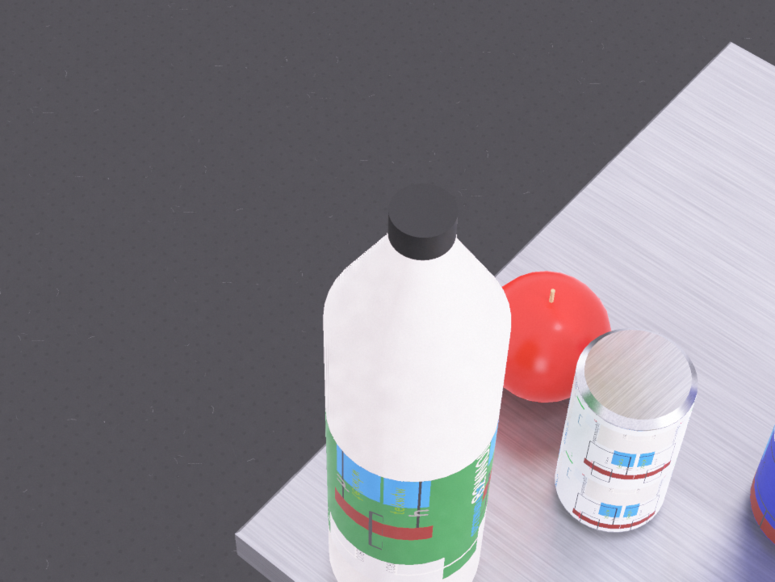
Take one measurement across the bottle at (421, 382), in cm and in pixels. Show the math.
Physical size ≈ 8.5 cm
Opposite edges: (324, 382), (503, 382)
Size in pixels = 503 − 324 = 179 px
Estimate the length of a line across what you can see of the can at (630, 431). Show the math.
Physical size ≈ 6.4 cm
Opposite edges: (567, 412), (679, 447)
Size in pixels = √((679 − 567)² + (447 − 412)²) = 117 px
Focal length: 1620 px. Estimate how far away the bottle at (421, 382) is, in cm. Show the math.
Depth = focal length × physical size ÷ size in pixels = 1620 × 8.5 ÷ 179 = 76.9 cm
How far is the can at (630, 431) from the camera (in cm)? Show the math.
Depth = focal length × physical size ÷ size in pixels = 1620 × 6.4 ÷ 117 = 88.6 cm
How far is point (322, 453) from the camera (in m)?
0.985
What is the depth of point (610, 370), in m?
0.877
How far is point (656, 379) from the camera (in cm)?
87.4
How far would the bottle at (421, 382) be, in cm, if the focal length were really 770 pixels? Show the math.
Depth = focal length × physical size ÷ size in pixels = 770 × 8.5 ÷ 179 = 36.6 cm
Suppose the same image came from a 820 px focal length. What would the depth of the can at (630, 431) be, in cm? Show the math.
Depth = focal length × physical size ÷ size in pixels = 820 × 6.4 ÷ 117 = 44.9 cm
